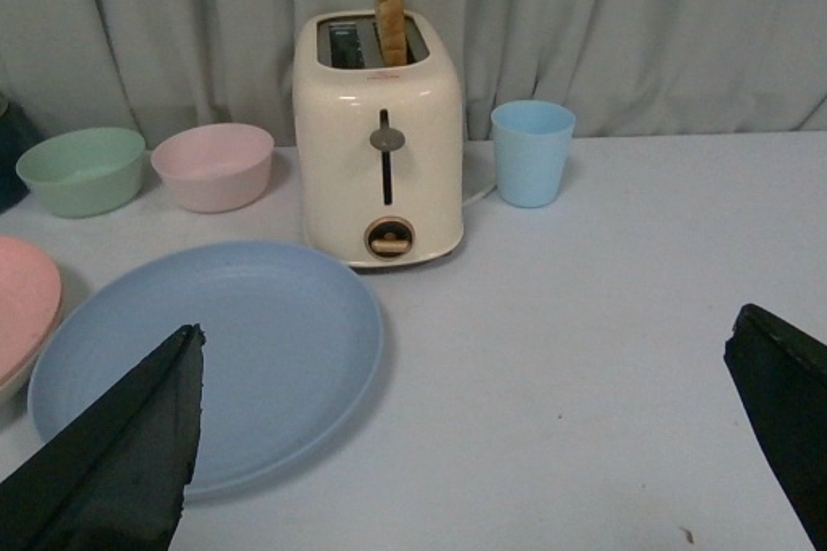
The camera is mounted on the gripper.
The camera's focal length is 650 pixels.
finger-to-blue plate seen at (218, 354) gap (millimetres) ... 388
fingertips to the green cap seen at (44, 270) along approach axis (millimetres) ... Not found
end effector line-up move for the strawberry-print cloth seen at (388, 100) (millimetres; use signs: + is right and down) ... Strawberry-print cloth not found
